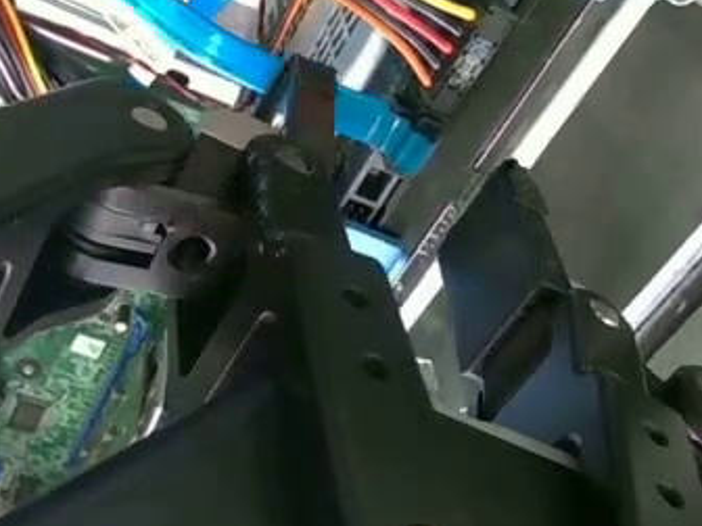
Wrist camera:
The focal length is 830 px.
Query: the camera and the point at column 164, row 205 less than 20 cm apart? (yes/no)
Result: yes
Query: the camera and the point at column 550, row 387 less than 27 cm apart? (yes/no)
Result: yes
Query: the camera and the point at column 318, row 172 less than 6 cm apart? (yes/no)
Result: no
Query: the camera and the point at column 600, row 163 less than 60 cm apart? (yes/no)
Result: yes
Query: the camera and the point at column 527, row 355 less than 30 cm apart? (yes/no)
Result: yes
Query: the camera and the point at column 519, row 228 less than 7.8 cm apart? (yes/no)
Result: no
